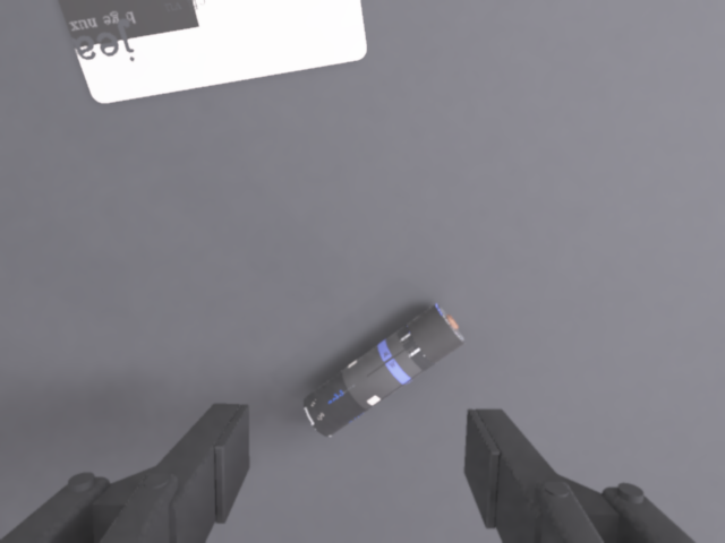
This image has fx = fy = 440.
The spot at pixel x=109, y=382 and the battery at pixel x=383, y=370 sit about 0.109 meters from each other.
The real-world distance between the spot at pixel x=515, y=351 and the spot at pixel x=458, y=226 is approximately 0.061 meters.
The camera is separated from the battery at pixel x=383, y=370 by 0.163 meters.
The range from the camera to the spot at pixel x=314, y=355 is 0.178 meters.
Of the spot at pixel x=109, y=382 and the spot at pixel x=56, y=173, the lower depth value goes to the spot at pixel x=56, y=173.
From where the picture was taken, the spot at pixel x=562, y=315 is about 0.180 meters away.
